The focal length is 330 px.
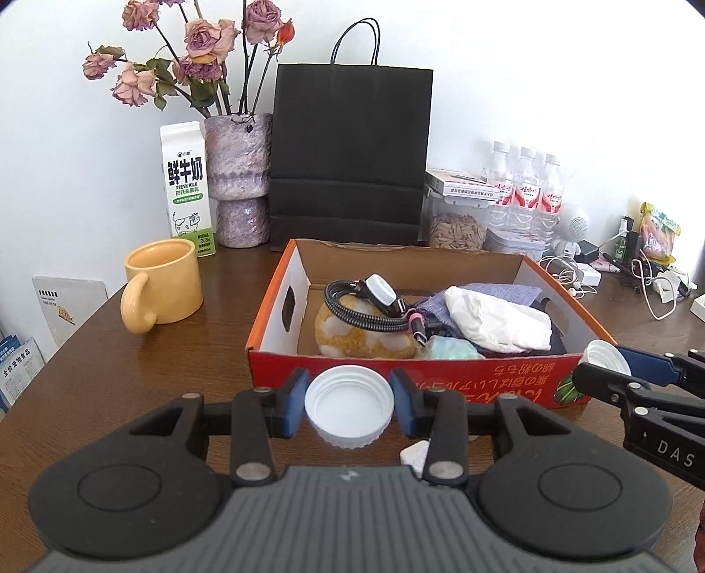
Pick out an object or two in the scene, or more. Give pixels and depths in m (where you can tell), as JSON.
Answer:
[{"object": "yellow mug", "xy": [163, 287], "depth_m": 0.330}, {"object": "yellow plush", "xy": [353, 336], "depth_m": 0.291}, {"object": "white bottle cap", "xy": [349, 412]}, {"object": "black paper bag", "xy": [350, 154], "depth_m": 0.490}, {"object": "red cardboard box", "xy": [457, 374], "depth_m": 0.225}, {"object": "white cloth", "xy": [497, 324], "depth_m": 0.277}]

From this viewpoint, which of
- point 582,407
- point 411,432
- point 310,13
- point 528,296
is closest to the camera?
point 411,432

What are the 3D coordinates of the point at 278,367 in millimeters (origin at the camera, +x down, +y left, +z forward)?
(50, 50, 221)

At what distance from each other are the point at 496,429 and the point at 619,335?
46.6 cm

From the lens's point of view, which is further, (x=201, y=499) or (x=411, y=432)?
(x=411, y=432)

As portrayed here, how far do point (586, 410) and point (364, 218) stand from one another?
42.8 cm

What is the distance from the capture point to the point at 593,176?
0.563 metres

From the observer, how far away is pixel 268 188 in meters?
0.531

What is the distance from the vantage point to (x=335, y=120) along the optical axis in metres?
0.467

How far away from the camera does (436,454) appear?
0.214ft

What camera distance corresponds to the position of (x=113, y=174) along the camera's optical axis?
1.974 feet

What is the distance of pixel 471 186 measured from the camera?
0.456 meters

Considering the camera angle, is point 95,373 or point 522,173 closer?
point 95,373

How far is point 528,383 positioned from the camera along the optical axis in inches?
9.28

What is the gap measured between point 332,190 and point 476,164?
0.298m

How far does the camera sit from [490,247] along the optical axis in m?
0.556

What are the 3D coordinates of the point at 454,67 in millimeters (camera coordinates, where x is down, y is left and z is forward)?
(-429, -195, 492)

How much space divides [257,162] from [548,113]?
0.585 meters
